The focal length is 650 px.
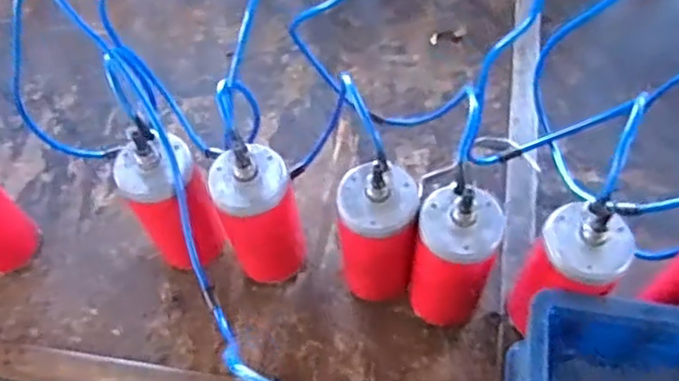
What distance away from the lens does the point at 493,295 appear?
69.3cm

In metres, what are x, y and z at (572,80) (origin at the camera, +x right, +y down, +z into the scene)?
(0.306, -0.145, 0.849)

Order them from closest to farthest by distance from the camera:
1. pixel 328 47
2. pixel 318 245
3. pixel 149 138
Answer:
pixel 149 138 < pixel 318 245 < pixel 328 47

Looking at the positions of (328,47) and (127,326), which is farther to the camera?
(328,47)

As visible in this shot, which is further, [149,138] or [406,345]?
[406,345]

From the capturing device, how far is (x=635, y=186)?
76.4 cm

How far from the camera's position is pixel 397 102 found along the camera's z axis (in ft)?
2.731

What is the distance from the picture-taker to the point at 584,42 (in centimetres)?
88.7

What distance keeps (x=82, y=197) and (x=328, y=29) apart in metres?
0.387

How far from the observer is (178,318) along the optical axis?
703 millimetres

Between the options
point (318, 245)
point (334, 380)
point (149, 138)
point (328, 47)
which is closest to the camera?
point (149, 138)

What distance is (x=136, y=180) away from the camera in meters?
0.595

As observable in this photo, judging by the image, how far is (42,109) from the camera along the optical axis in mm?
851

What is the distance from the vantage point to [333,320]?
2.304ft

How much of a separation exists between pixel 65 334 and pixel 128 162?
0.729 ft

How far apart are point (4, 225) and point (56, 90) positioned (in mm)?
250

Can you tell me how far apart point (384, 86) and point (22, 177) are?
0.475 m

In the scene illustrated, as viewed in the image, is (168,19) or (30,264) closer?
(30,264)

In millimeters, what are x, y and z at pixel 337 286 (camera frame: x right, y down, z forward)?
(-2, 107, 719)

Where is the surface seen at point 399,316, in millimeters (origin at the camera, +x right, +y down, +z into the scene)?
(65, 136, 697)

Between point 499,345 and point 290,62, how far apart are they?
1.524 feet

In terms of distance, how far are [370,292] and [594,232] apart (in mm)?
239

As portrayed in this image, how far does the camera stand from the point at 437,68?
0.870 m
